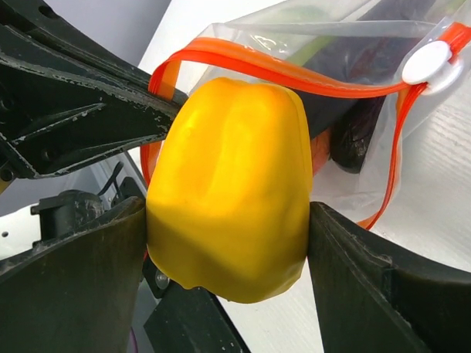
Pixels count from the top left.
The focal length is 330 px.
[INFO] the yellow pepper at pixel (x=231, y=187) width (real) (millimeters): 60
[INFO] the yellow pepper at pixel (x=231, y=187) z distance from camera (millimeters): 118
